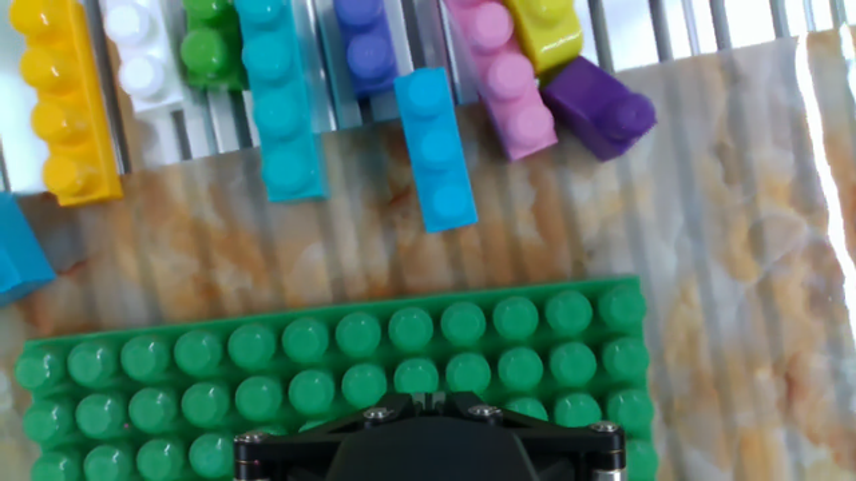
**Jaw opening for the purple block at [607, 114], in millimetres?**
41 mm

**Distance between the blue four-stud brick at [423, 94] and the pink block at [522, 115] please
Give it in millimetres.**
62 mm

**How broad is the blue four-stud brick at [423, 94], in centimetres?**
3 cm

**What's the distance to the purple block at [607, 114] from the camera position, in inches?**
14 in

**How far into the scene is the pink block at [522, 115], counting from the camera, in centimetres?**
36 cm

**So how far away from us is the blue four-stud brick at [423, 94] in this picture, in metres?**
0.34 m

